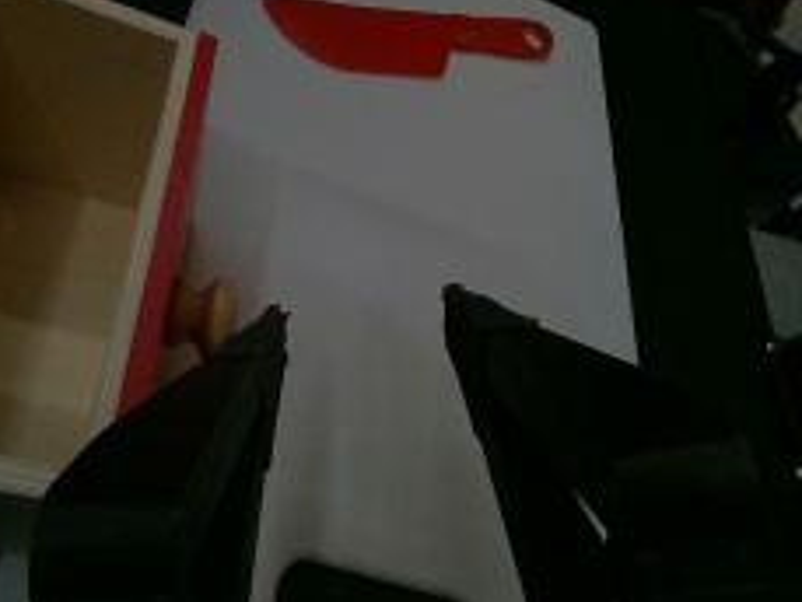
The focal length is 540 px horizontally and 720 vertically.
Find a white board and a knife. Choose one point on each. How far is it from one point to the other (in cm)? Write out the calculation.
White board: pixel (341, 201), depth ≈ 27.8 cm
Knife: pixel (341, 36), depth ≈ 31.9 cm
Gap across the image ≈ 7.5 cm
Depth gap = 31.9 - 27.8 = 4.1 cm
Total distance = √(gap across the image² + depth gap²) = √(7.5² + 4.1²) = 8.5 cm
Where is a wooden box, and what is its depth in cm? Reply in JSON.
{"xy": [54, 131], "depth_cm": 19.7}
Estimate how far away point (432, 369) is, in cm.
25.7
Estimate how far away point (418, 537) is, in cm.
22.6
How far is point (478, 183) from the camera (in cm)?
30.8
